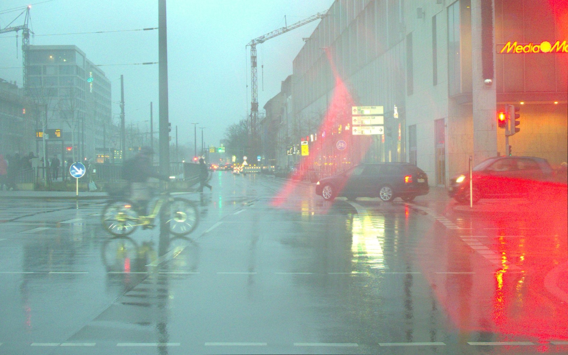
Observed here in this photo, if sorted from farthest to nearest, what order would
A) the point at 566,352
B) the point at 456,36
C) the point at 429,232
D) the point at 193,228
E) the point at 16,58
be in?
the point at 429,232 → the point at 456,36 → the point at 16,58 → the point at 193,228 → the point at 566,352

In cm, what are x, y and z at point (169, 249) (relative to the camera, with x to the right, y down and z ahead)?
(-209, 139, 1880)

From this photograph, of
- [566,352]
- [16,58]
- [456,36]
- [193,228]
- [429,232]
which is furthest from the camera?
[429,232]

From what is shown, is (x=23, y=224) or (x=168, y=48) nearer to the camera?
(x=23, y=224)

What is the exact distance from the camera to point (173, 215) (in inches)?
741

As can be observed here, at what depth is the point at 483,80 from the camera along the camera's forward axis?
1795 inches

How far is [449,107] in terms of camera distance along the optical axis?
52777 millimetres

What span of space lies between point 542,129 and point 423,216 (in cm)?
888

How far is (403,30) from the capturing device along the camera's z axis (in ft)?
184

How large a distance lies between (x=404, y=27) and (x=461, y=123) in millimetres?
7982

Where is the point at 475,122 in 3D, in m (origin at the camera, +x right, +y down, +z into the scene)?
(9.73, -2.54, 50.89)

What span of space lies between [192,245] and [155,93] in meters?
21.6

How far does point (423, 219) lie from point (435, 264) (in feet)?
8.38

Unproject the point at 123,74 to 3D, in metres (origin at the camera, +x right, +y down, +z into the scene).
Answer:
(-6.14, -3.84, 39.32)

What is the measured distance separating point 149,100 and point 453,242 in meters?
23.1

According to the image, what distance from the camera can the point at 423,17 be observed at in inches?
2199

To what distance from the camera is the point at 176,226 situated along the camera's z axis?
18.8m

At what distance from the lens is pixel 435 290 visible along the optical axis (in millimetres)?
56034

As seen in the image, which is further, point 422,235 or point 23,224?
point 422,235

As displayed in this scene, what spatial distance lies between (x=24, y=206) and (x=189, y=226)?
2174cm

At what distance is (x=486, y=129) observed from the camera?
148 ft

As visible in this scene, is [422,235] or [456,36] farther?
[422,235]

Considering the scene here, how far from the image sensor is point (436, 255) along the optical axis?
56262mm
